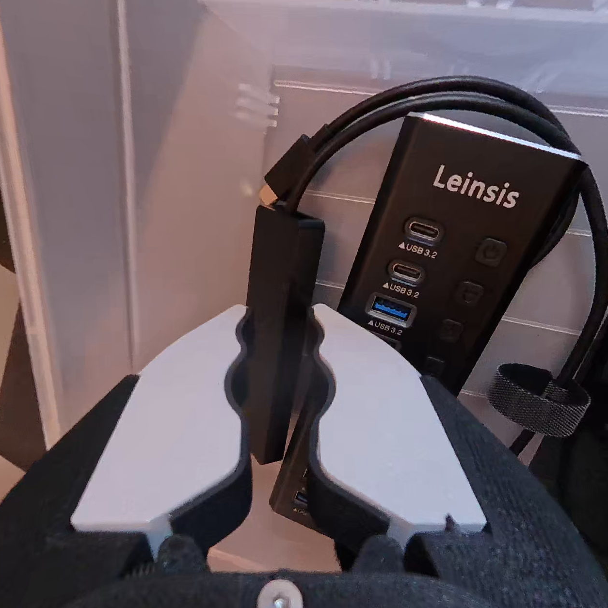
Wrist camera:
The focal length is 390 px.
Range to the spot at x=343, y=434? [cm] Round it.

8 centimetres.

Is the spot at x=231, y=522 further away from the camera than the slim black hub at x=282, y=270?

No.

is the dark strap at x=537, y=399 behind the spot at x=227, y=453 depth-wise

Yes.

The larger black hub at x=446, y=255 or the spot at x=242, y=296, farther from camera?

The spot at x=242, y=296.

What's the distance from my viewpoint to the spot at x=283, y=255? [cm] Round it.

13 centimetres.

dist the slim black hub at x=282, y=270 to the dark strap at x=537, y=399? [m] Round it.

0.09 metres.

